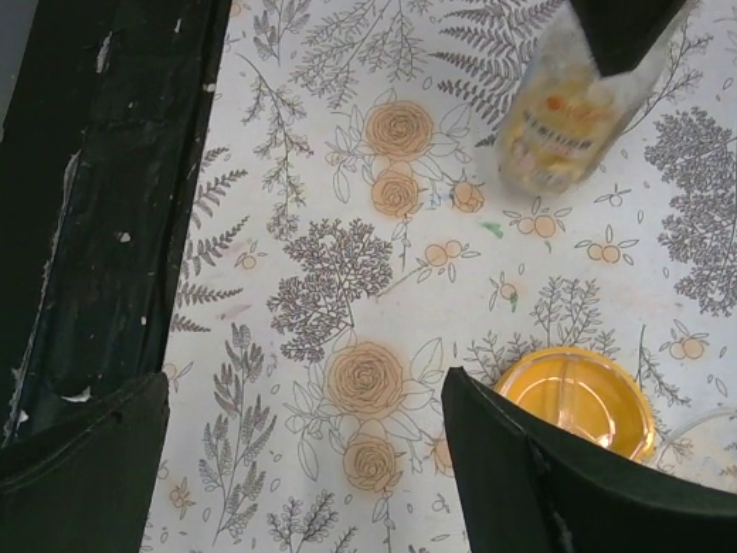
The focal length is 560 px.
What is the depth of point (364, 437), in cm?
27.8
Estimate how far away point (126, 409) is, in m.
0.117
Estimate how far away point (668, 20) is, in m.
0.184
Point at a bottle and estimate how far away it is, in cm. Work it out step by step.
Position in the image: (567, 116)
Endpoints: (533, 55), (639, 108)
Apparent size = sqrt((639 - 533)^2 + (108 - 55)^2) = 119 px
Physical size: about 5.0 cm
Distance from the camera = focal length * physical size / apparent size = 560 * 5.0 / 119 = 23.5 cm
